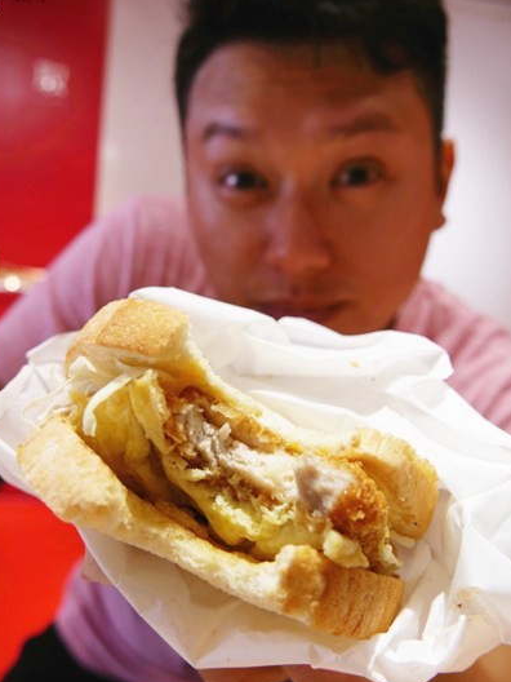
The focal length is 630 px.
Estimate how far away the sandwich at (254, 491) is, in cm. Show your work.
Edge pixels: (66, 357), (426, 532)
Physical span ≈ 15.2 cm
Apparent span = sqrt((426 - 66)^2 + (532 - 357)^2) = 400 px
Depth = focal length * physical span / apparent span = 630 * 15.2 / 400 = 23.9 cm
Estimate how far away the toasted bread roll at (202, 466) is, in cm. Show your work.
Edge pixels: (66, 352), (427, 530)
Physical span ≈ 15.3 cm
Apparent span = sqrt((427 - 66)^2 + (530 - 352)^2) = 402 px
Depth = focal length * physical span / apparent span = 630 * 15.3 / 402 = 24.0 cm
